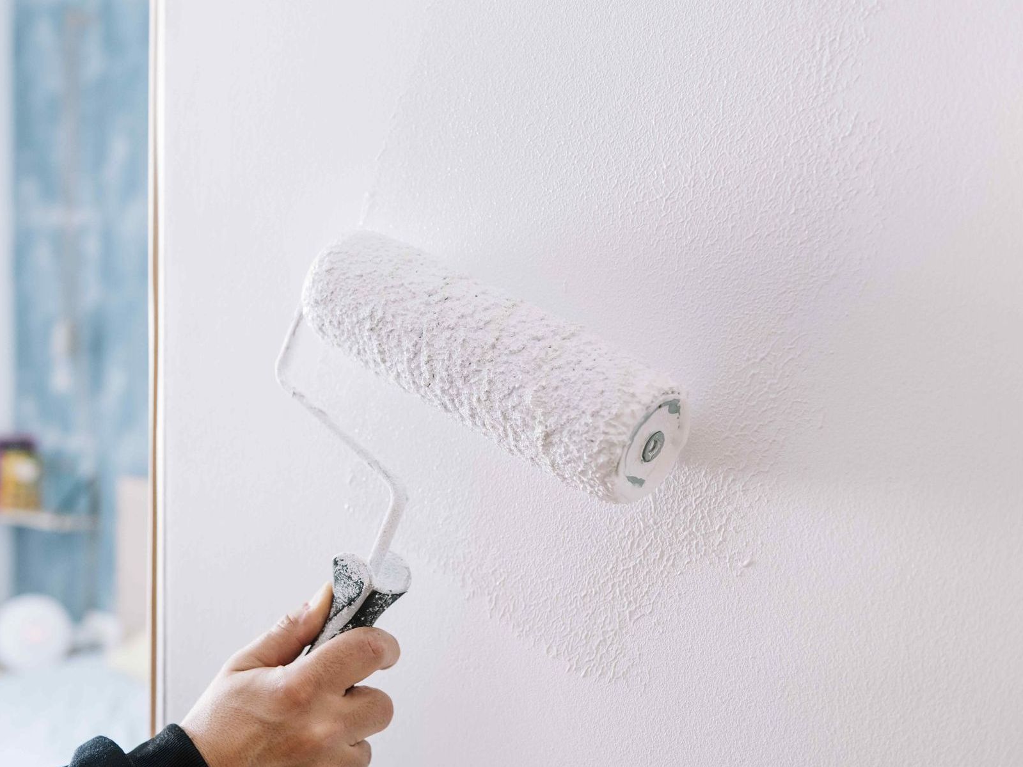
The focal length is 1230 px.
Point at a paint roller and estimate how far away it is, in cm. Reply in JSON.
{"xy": [479, 389], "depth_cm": 59.5}
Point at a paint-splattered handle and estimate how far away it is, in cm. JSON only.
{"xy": [355, 598], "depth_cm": 66.8}
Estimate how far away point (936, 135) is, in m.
0.559
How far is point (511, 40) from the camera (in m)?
0.685
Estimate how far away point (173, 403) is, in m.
0.890
